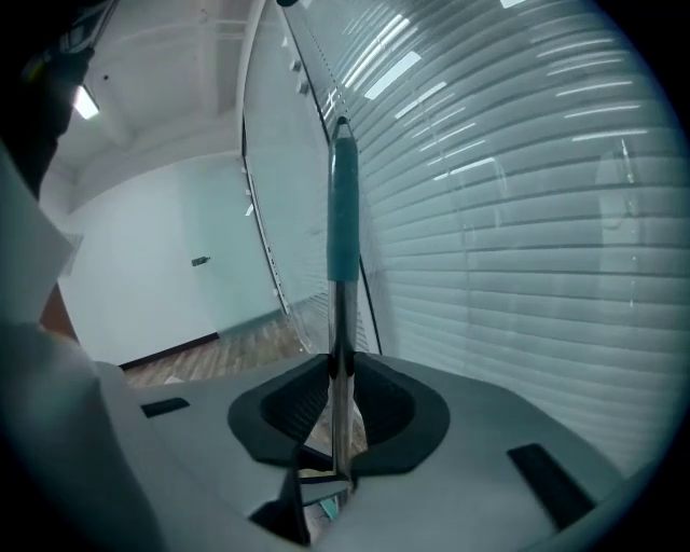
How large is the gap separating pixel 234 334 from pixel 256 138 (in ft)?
6.977

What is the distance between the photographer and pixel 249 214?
1922 millimetres

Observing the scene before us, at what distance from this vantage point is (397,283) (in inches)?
9.59

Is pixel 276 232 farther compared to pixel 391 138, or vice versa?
pixel 276 232

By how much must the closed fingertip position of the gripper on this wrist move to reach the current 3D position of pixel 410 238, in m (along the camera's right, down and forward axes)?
(0.092, -0.098, 0.093)

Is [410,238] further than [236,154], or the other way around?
[236,154]

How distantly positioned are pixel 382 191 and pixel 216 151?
2810mm

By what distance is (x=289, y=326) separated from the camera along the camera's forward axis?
176.7 centimetres

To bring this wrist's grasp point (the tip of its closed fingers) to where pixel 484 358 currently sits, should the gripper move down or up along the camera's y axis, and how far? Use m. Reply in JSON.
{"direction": "down", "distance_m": 0.052}

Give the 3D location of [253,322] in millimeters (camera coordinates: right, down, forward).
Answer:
(-1224, 671, 1989)

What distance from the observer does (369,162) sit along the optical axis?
0.681ft

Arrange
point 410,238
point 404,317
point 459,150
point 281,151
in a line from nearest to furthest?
point 459,150 < point 410,238 < point 404,317 < point 281,151

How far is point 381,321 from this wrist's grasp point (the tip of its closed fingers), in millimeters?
220

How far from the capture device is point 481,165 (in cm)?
10.5

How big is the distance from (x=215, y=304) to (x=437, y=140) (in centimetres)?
242.7

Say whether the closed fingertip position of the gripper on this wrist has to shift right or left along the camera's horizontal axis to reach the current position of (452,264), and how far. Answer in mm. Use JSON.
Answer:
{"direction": "right", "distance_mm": 128}

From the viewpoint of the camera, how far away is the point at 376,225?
24.0 cm

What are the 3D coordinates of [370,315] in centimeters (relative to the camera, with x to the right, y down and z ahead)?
(5.1, 8.4, 31.5)

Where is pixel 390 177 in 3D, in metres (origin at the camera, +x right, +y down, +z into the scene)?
(0.061, -0.125, 0.190)

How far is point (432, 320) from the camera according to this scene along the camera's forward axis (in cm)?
20.7

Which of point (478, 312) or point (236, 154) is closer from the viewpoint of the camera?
point (478, 312)

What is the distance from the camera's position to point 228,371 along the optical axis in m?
1.117

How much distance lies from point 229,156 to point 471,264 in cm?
284.5

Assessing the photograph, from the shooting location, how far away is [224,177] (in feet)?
5.613

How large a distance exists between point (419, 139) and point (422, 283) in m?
0.175

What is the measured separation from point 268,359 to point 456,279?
1499mm

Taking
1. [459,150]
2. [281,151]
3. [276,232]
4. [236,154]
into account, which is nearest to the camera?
[459,150]
